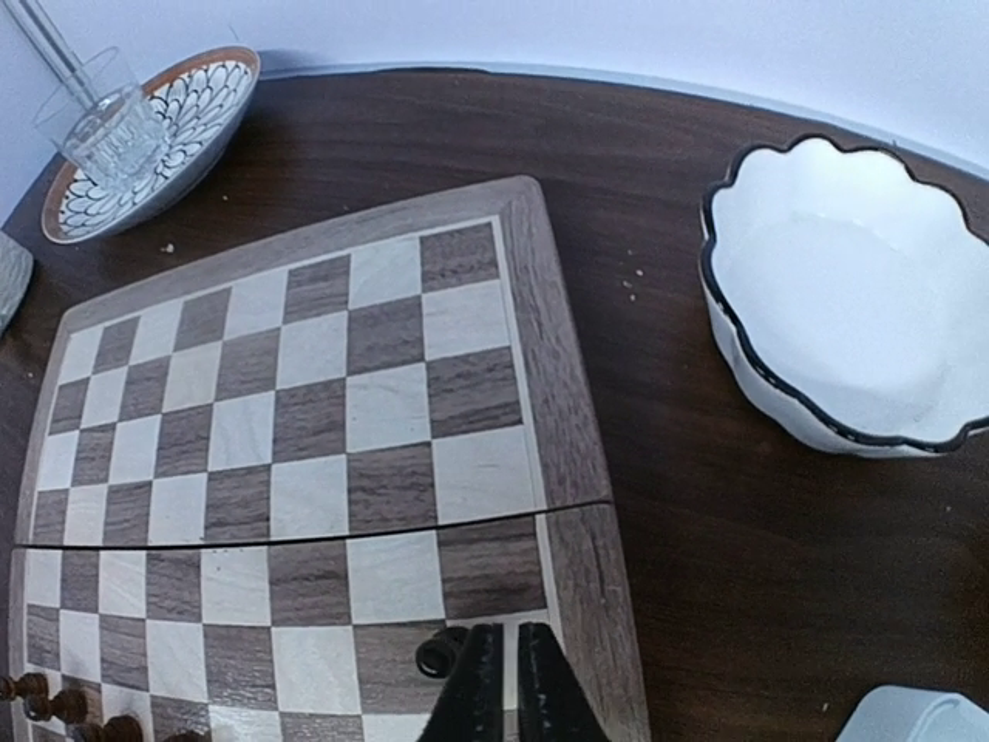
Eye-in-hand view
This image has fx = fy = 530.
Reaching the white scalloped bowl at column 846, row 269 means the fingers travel 6 inches to the right, 2 inches up and 5 inches forward.
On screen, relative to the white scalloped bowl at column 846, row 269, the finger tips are lower.
